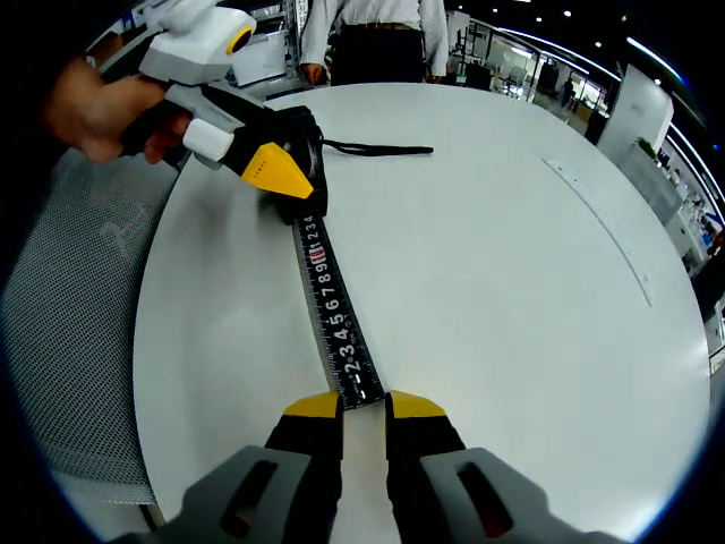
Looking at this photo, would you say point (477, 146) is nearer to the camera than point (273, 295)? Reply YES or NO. NO
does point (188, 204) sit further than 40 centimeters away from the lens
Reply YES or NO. NO
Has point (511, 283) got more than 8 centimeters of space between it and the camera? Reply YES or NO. YES
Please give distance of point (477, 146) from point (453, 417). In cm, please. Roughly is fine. about 33 centimeters
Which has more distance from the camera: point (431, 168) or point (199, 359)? point (431, 168)
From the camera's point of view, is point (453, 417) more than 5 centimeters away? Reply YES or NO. YES
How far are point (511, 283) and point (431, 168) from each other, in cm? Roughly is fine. about 15 centimeters
